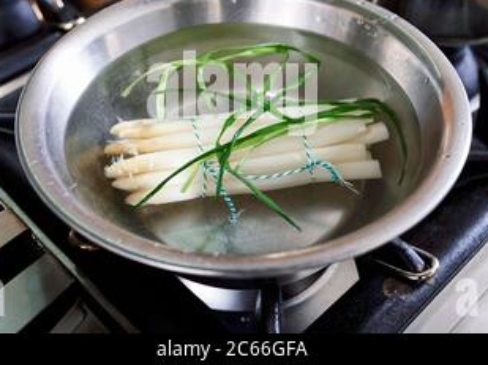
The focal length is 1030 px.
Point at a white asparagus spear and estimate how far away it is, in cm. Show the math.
Location: (264, 149)
Opposite edges: (106, 168), (387, 133)
Size in pixels = sqrt((387 - 106)^2 + (168 - 133)^2) = 283 px
Physical size: about 20.2 cm
Distance from the camera = focal length * physical size / size in pixels = 1030 * 20.2 / 283 = 73.5 cm
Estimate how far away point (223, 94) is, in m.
0.805
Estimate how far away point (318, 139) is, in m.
0.754
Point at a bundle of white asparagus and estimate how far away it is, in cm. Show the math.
Location: (258, 161)
Opposite edges: (106, 168), (387, 136)
Size in pixels = sqrt((387 - 106)^2 + (168 - 136)^2) = 283 px
Physical size: about 20.5 cm
Distance from the camera = focal length * physical size / size in pixels = 1030 * 20.5 / 283 = 74.6 cm
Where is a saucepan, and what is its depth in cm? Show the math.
Location: (206, 223)
Opposite edges: (16, 128), (468, 125)
Size in pixels = sqrt((468 - 16)^2 + (128 - 125)^2) = 452 px
Physical size: about 31.9 cm
Distance from the camera = focal length * physical size / size in pixels = 1030 * 31.9 / 452 = 72.7 cm
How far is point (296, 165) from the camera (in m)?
0.739
